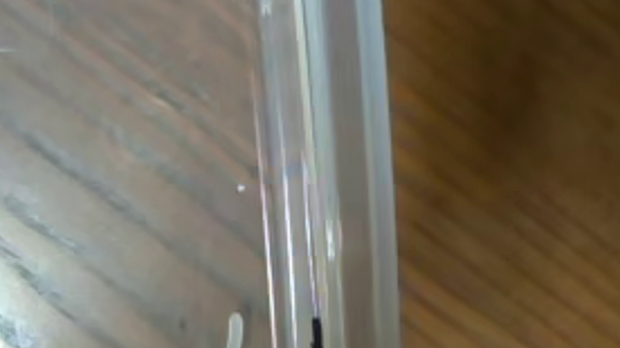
- Depth estimate for the point at [486, 275], please. Report lengths in millimetres.
- Its depth is about 180 mm.
- The point at [93, 19] to the point at [598, 160], how far, in millimetres?
- Around 126 mm.
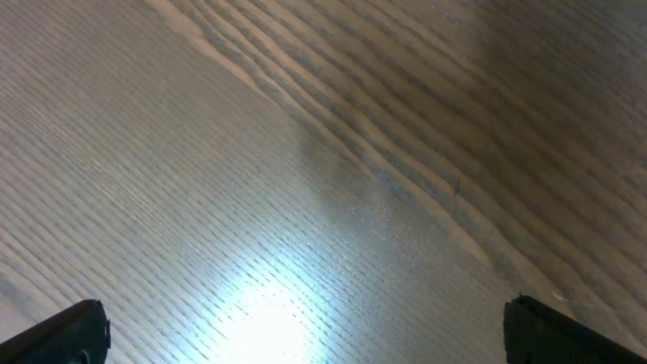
- Depth estimate for the point at [8, 7], please. Report lengths in millimetres.
- Its depth is about 225 mm.
- The point at [307, 151] to the point at [8, 7], how far, in millimetres?
- Around 202 mm.
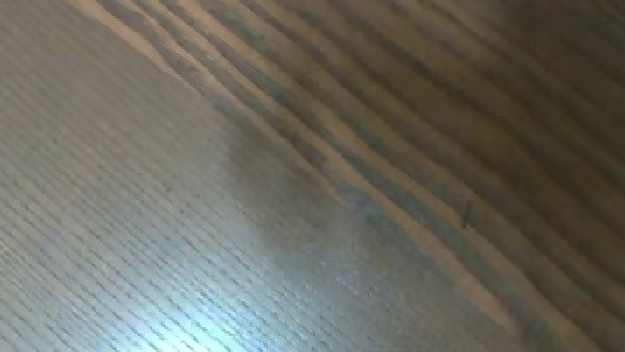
- Depth estimate for the point at [461, 204], please. Report lengths in millimetres.
- Its depth is about 205 mm.
- The point at [459, 219] to the point at [179, 13], how far, in millimetres?
- Around 126 mm.
